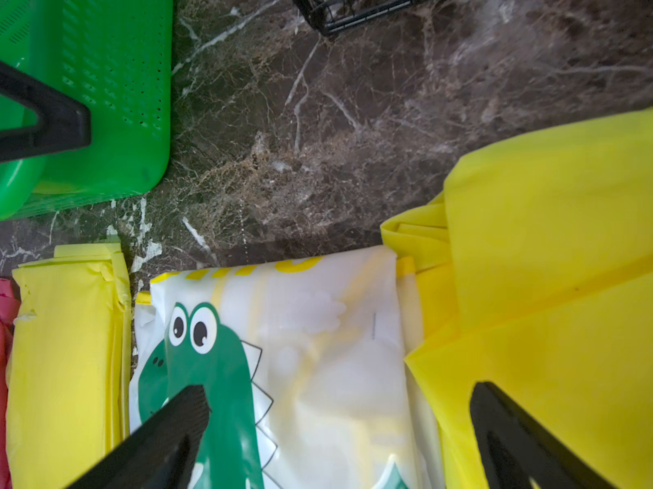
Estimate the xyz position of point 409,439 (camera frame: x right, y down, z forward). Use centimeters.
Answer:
(3.7, 8.0, 11.9)

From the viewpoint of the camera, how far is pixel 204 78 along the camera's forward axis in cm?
22.9

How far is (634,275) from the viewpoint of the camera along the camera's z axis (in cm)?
10.0

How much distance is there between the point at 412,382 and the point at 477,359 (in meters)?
0.03

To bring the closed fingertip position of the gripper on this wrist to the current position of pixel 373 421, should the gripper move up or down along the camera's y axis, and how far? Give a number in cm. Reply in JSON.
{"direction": "down", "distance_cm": 2.3}

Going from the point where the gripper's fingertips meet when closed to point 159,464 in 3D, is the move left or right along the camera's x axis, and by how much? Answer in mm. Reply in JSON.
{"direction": "left", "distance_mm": 49}

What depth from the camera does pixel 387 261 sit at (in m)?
0.13

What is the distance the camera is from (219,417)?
0.14m

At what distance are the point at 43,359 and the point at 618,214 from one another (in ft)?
1.49

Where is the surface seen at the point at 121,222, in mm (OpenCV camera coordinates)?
(-196, -20, 268)

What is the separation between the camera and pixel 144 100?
0.707ft

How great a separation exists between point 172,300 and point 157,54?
19.1cm

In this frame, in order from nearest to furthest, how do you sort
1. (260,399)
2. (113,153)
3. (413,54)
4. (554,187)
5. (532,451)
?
(532,451) < (554,187) < (260,399) < (413,54) < (113,153)

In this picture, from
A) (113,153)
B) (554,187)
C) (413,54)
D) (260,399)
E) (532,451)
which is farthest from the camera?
(113,153)

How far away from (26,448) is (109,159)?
30.1 centimetres

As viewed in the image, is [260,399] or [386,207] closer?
[260,399]

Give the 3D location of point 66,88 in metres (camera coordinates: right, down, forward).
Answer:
(-0.157, -0.088, 0.169)

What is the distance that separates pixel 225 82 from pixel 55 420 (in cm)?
33.1

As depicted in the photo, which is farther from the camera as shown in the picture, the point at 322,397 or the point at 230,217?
the point at 230,217

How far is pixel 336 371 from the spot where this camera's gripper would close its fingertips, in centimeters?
3.4

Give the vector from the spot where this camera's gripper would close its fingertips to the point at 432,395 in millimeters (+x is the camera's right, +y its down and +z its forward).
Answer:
(45, 13, 27)

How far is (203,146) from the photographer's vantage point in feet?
0.74

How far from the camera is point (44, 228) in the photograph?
1.084 ft

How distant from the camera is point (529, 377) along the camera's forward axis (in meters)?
0.11

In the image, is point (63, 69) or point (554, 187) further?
point (63, 69)

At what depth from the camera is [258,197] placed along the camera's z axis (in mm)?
198

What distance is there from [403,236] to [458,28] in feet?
0.36
